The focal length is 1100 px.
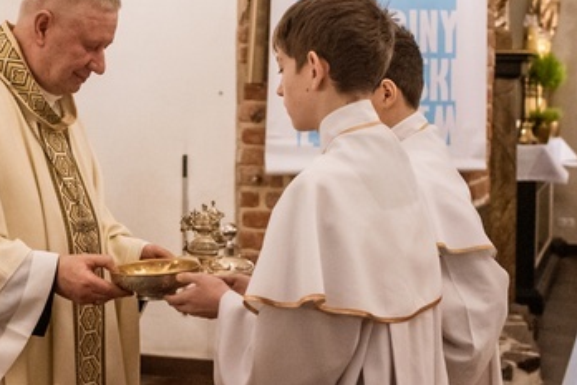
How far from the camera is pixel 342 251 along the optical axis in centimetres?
204

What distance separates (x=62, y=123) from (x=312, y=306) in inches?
38.0

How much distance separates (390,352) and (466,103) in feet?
11.8

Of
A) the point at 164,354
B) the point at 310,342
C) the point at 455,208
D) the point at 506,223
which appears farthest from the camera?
the point at 506,223

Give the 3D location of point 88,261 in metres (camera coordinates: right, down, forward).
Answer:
(-0.43, 0.15, 2.36)

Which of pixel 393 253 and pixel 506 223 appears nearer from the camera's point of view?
pixel 393 253

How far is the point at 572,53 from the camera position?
49.2 feet

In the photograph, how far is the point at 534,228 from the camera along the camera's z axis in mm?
9845

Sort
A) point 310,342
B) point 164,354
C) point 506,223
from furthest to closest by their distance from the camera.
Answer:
1. point 506,223
2. point 164,354
3. point 310,342

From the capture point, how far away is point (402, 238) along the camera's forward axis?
2127 mm

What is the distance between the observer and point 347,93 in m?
2.15

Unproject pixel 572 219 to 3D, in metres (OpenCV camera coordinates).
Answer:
(3.74, 0.37, 14.93)

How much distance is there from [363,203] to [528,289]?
742cm

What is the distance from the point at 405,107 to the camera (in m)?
2.89

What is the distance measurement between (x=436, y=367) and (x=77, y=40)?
1.11m

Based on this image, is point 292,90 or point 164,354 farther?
point 164,354

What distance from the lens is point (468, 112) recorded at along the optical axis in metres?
5.56

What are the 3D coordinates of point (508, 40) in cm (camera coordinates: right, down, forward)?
(170, -118, 881)

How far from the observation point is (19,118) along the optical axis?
101 inches

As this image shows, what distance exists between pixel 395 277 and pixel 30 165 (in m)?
0.97

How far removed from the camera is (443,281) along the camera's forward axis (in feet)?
8.72

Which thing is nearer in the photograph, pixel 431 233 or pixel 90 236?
pixel 431 233

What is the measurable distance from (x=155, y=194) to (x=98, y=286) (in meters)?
3.53
